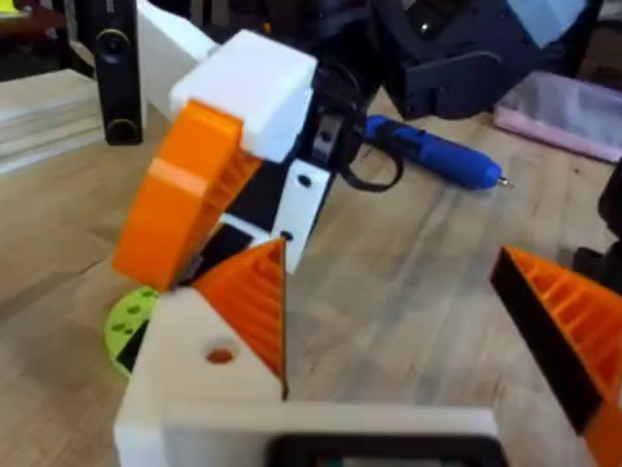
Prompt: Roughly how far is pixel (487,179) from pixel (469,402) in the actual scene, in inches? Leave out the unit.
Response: 13.8

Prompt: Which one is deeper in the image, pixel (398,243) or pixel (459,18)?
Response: pixel (398,243)

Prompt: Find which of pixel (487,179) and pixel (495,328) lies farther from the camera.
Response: pixel (487,179)

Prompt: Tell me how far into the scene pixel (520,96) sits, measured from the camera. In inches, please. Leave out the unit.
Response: 40.2

